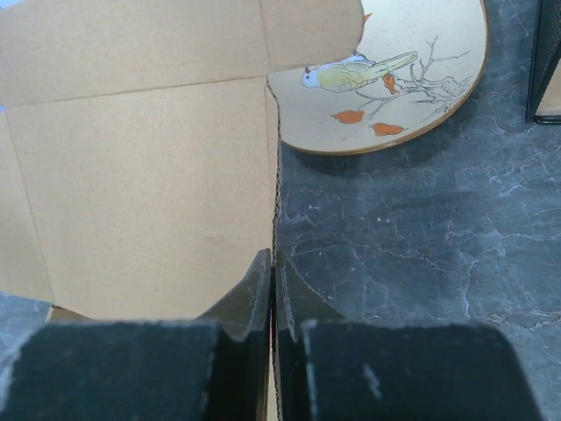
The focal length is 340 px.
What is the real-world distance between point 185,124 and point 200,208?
4.7cm

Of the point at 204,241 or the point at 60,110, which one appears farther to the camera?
the point at 60,110

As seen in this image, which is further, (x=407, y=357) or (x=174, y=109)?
(x=174, y=109)

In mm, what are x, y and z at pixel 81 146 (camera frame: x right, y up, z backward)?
(-134, 44, -231)

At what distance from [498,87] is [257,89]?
0.212 m

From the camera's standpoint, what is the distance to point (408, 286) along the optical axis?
0.251m

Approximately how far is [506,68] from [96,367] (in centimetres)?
32.6

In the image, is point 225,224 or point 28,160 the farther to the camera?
point 28,160

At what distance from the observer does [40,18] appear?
20.4 cm

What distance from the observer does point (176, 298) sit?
0.749ft

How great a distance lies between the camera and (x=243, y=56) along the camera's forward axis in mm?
152

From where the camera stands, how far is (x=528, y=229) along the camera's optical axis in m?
0.228

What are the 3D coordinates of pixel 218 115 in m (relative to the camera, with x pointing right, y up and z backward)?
(-0.030, 0.048, -0.171)

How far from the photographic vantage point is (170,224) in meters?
0.212

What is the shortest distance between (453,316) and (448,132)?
5.50 inches

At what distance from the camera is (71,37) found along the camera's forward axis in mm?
199

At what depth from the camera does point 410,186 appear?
270mm
